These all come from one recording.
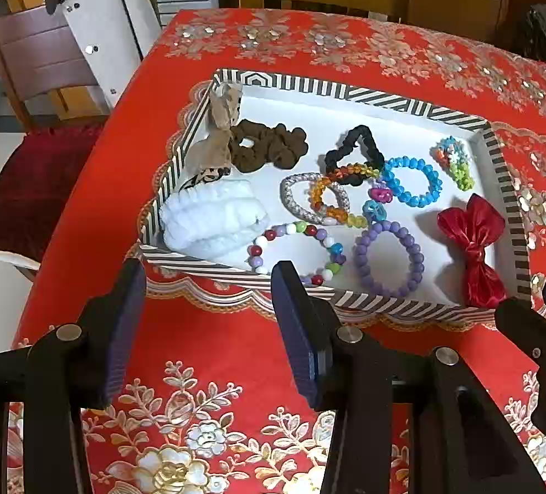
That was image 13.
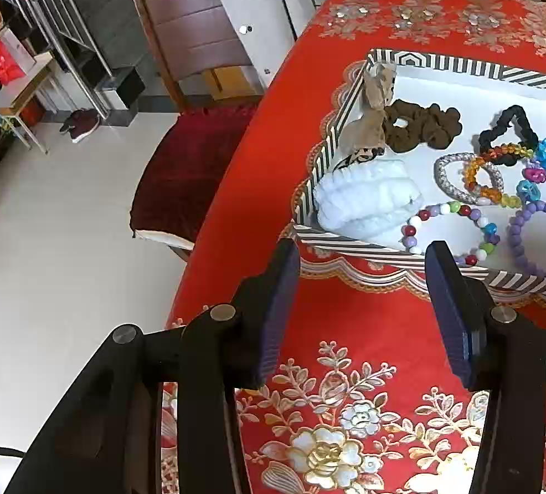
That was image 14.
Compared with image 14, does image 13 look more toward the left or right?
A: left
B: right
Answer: B
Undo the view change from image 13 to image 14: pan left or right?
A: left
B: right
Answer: B
